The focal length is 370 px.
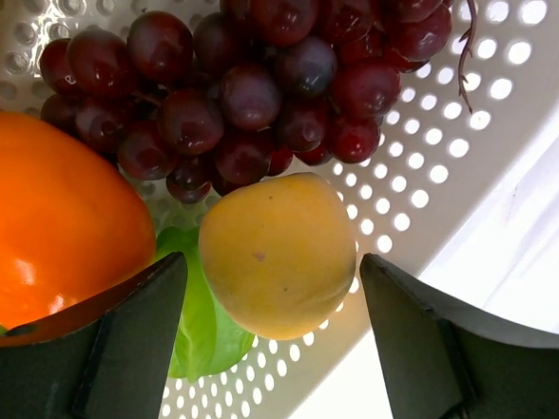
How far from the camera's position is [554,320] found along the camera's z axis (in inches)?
14.12

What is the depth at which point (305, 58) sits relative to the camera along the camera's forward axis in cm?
11.4

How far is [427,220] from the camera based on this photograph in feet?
0.456

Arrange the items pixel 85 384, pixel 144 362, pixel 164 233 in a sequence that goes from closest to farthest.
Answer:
pixel 85 384, pixel 144 362, pixel 164 233

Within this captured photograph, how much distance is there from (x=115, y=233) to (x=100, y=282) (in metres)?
0.017

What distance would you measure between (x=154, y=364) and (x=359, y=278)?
88mm

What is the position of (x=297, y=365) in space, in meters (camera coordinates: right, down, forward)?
(0.008, 0.074, 0.173)

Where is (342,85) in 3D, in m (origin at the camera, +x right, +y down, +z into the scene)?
(0.021, -0.040, 0.120)

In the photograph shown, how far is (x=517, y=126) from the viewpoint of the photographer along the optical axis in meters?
0.120

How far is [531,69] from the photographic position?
0.384 feet

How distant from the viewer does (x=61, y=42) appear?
0.413 feet

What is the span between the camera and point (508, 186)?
0.124 metres

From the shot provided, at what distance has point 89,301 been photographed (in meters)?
0.093

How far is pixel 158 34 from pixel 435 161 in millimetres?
106

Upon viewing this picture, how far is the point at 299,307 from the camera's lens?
5.15 inches

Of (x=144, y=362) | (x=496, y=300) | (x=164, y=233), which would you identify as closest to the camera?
(x=144, y=362)

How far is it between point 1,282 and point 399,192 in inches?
5.66

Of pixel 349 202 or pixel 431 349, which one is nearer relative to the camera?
pixel 431 349

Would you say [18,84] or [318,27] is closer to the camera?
[318,27]

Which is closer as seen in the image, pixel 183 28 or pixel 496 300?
pixel 183 28

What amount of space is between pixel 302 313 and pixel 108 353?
7.0cm

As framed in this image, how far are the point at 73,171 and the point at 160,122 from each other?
0.110 ft

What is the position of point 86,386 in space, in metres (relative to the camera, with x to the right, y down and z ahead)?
(-0.038, 0.035, 0.071)
